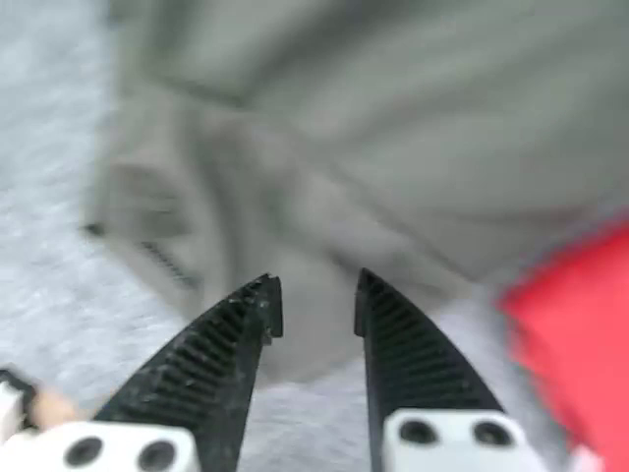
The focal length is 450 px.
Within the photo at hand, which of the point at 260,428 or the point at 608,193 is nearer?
the point at 608,193

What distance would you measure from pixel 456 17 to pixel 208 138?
3.12 inches

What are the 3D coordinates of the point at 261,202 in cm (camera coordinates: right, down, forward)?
(-1.6, -1.0, 15.0)

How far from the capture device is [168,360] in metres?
0.095

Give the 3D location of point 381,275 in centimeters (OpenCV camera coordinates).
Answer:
(2.6, 1.6, 16.1)

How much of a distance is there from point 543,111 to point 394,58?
4.7 centimetres

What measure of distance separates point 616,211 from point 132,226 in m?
0.162

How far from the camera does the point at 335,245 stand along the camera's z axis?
0.514ft

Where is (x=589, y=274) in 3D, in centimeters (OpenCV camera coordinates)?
(8.4, 1.3, 13.4)

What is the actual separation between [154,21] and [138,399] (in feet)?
0.327

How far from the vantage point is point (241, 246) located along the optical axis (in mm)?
158

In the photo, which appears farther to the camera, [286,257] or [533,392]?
[533,392]

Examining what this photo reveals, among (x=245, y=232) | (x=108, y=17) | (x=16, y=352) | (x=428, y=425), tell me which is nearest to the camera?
(x=428, y=425)

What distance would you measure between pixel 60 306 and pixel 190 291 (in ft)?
0.168

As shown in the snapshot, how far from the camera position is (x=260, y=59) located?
128mm

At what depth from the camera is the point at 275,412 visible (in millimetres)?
195

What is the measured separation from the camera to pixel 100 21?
0.125 meters

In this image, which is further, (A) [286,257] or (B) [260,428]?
(B) [260,428]

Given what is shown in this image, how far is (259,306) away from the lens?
119 millimetres

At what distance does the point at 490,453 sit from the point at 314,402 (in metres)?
0.130

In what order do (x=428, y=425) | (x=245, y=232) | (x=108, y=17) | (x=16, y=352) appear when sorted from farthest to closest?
(x=16, y=352) → (x=245, y=232) → (x=108, y=17) → (x=428, y=425)

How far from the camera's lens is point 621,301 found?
0.428 feet

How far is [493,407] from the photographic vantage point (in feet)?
0.269
